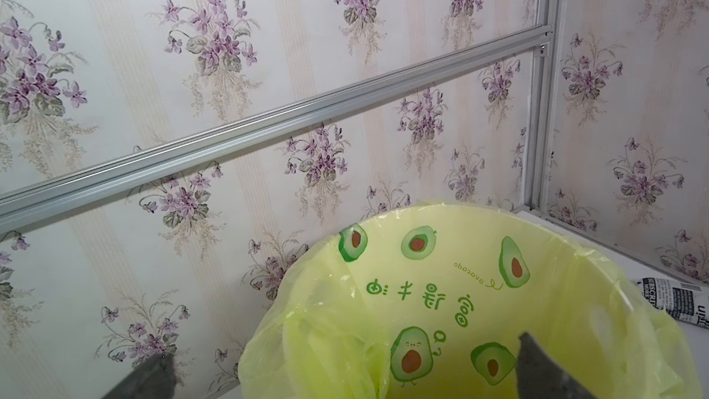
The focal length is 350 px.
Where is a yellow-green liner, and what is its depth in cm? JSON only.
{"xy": [571, 295], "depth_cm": 30.1}
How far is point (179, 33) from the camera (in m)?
0.439
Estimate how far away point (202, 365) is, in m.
0.565
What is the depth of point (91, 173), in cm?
41.3
